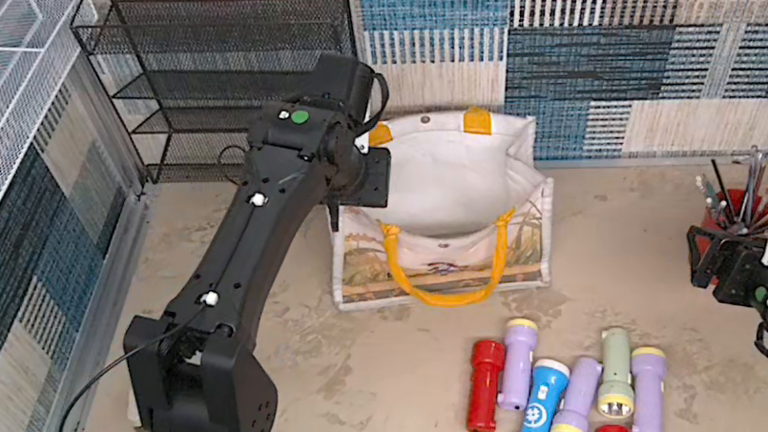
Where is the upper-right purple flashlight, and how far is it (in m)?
(649, 363), 0.953 m
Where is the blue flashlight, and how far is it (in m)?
(547, 394), 0.926 m
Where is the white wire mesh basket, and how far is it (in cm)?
(11, 74), 87.0 cm
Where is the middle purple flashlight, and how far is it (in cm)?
(571, 421), 90.2 cm
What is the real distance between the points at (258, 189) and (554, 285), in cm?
58.1
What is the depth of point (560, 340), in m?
1.019
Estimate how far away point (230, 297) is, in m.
0.555
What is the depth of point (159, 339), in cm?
51.0
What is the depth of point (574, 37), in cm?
109.1
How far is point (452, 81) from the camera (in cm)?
115.0
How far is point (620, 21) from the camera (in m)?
1.074
